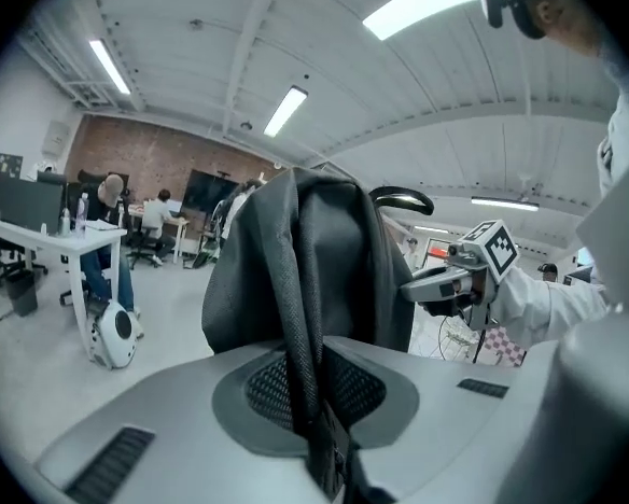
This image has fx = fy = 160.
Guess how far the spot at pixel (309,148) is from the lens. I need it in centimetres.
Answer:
277.2 cm
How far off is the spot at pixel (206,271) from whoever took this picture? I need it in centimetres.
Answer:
256.0 cm
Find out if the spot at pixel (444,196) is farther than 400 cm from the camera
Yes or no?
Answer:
no
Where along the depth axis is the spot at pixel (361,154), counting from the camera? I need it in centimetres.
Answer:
278.7 cm
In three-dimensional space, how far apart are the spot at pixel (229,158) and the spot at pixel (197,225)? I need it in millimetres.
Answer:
1568 mm
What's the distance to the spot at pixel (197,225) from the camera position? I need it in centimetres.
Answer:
288.7 cm
